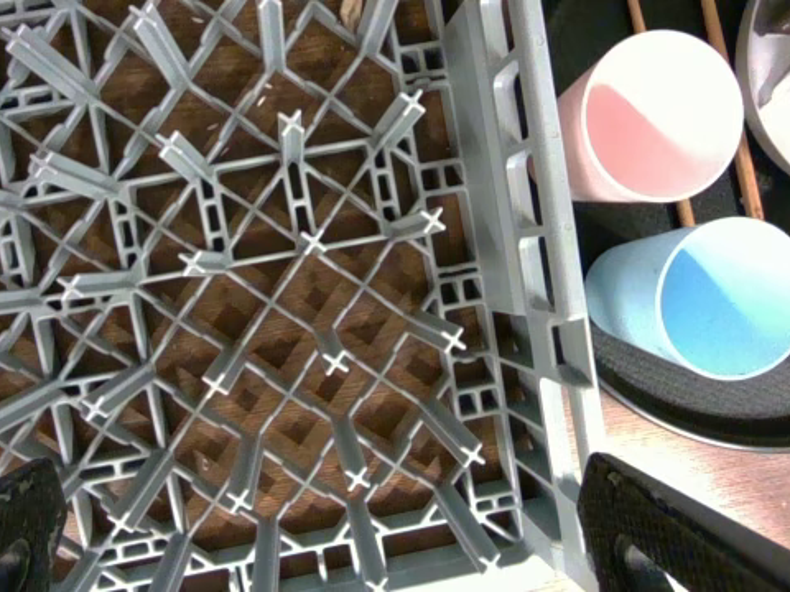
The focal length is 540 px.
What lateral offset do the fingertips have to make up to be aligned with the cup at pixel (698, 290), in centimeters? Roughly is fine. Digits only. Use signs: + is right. +21
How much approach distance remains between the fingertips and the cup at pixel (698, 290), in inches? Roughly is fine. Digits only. 8
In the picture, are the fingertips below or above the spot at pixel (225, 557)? above
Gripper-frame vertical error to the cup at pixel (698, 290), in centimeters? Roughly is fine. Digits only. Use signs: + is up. -5
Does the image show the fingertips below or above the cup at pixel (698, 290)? below
